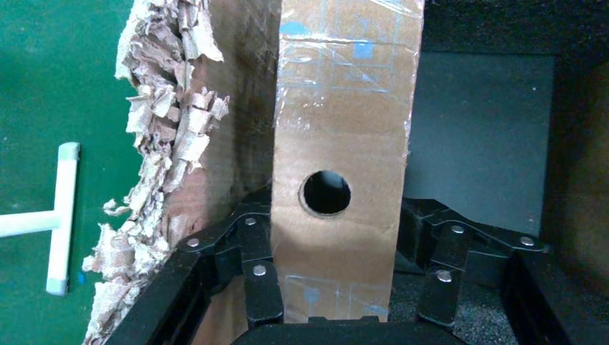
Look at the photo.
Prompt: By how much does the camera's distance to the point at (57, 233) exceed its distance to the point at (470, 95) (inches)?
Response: Around 2.7 inches deeper.

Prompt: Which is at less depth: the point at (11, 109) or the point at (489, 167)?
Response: The point at (489, 167) is the nearer one.

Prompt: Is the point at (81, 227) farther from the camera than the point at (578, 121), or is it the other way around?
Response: The point at (81, 227) is deeper.

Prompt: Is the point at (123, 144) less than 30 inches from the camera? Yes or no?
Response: yes

